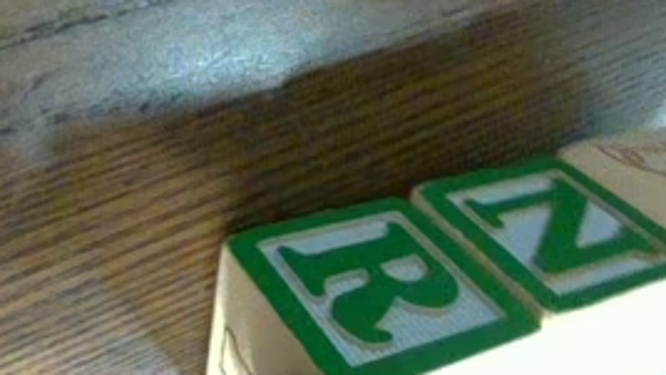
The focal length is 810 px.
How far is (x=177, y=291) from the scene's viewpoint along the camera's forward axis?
0.350 feet

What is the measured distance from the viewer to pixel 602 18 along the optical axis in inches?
5.13

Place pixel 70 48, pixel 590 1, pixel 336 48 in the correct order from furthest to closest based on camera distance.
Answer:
1. pixel 590 1
2. pixel 336 48
3. pixel 70 48

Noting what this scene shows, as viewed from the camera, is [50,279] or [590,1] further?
[590,1]

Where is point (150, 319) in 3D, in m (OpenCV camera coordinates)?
(-0.024, 0.017, 0.106)

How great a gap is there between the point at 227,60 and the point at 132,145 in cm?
1.4

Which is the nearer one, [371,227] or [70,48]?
[70,48]

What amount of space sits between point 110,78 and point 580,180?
75 millimetres

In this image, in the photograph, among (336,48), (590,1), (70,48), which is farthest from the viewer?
(590,1)

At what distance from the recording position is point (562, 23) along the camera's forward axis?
0.12m

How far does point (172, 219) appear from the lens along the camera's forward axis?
99mm

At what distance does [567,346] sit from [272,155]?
0.144 feet

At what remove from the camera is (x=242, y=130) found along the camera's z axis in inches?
3.87

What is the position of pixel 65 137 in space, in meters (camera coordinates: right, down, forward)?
(-0.029, -0.005, 0.084)

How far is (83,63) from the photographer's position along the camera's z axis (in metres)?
0.08

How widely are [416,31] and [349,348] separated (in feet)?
0.14

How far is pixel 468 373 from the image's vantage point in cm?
9.5

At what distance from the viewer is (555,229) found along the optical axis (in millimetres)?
115

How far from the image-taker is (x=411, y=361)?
9.2 cm

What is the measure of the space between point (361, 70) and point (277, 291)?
3.0 centimetres

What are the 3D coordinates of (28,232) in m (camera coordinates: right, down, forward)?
(-0.034, 0.005, 0.088)

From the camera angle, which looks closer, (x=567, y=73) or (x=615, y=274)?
(x=615, y=274)
